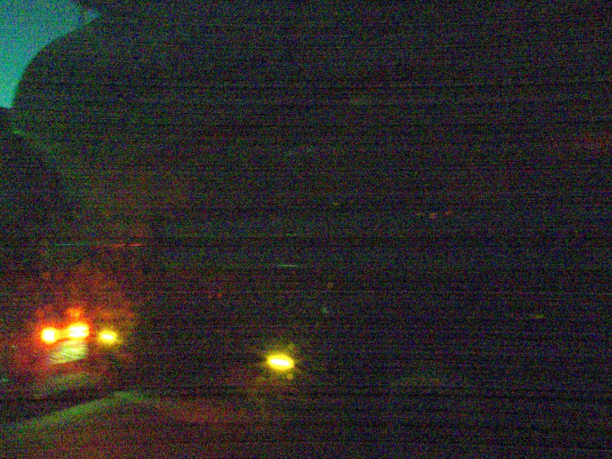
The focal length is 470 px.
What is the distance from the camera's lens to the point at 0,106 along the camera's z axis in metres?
6.79

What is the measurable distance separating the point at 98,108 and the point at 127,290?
237cm

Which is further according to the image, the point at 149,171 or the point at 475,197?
the point at 149,171

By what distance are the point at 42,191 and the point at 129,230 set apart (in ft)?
11.4

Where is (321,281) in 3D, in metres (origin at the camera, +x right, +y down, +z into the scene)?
(0.09, 0.29, 2.75)

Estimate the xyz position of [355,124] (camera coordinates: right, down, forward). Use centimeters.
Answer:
(28, -55, 261)

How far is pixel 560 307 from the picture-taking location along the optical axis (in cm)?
238

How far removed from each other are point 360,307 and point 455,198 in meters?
1.06

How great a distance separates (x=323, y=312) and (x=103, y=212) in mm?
2461

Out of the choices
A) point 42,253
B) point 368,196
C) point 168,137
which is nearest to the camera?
point 368,196

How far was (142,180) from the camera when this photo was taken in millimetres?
3749

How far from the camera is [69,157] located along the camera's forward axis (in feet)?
24.7

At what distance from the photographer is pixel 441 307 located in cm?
284

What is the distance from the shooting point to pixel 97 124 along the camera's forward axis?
12.4 ft

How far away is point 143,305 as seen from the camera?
4.62 meters

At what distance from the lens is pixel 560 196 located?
2.21m

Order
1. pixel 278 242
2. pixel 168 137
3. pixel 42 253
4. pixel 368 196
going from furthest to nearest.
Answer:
1. pixel 42 253
2. pixel 168 137
3. pixel 278 242
4. pixel 368 196

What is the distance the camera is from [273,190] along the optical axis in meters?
3.09

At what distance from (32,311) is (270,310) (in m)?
2.26

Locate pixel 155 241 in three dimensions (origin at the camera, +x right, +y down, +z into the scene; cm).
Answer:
(-119, 9, 376)

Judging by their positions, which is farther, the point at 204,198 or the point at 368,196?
the point at 204,198

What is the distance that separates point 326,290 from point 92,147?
2261 millimetres
